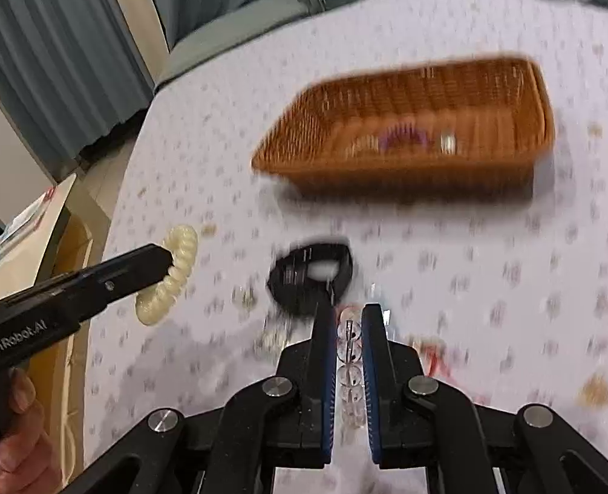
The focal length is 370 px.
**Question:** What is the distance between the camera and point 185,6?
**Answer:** 186.9 cm

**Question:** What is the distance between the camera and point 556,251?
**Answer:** 22.9 cm

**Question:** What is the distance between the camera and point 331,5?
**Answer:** 104.5 cm

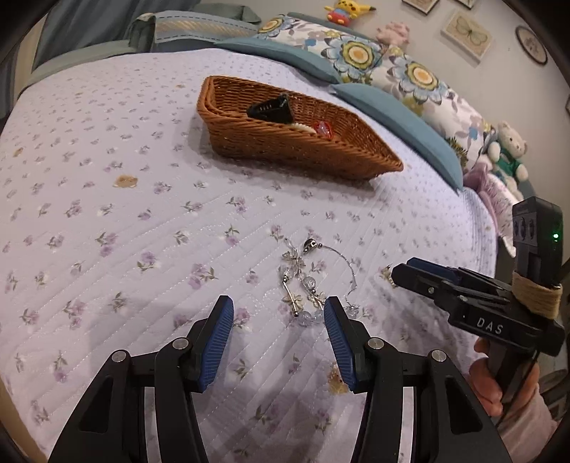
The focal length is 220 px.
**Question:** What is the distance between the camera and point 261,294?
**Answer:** 14.4 cm

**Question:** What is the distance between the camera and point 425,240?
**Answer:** 28.6 cm

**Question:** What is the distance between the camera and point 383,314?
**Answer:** 17.0 cm

